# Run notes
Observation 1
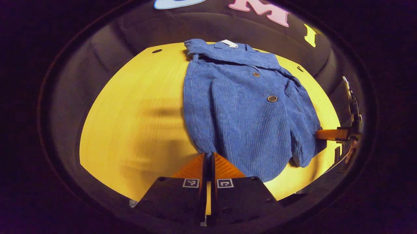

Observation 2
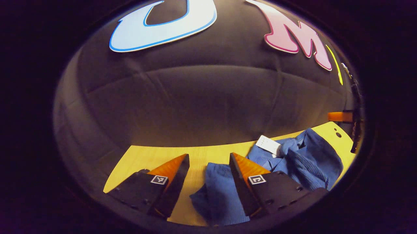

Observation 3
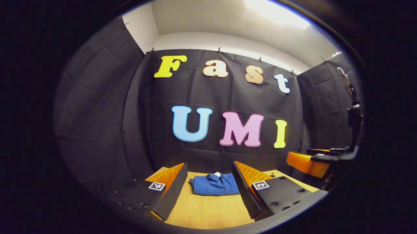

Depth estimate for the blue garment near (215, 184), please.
60.7 cm

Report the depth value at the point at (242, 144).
87.0 cm

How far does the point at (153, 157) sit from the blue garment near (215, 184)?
60.9 cm

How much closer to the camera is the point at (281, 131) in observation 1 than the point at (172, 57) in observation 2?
5.2 cm

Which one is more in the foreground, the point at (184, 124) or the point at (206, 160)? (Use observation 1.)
the point at (206, 160)

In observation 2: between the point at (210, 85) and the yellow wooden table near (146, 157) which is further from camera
the yellow wooden table near (146, 157)

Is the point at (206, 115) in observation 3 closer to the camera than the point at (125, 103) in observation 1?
no

